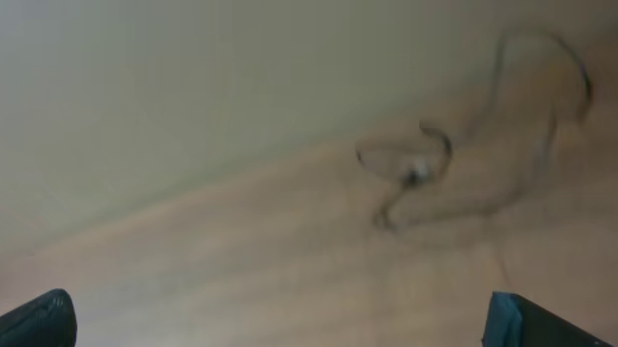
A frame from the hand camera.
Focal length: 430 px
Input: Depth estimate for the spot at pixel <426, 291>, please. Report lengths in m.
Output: 0.384
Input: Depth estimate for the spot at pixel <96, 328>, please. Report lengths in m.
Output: 0.530
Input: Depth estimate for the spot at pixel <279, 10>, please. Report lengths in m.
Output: 0.570
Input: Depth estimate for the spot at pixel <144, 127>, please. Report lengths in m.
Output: 0.666
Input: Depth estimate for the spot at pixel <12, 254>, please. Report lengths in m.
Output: 0.808
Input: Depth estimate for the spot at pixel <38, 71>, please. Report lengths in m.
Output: 0.614
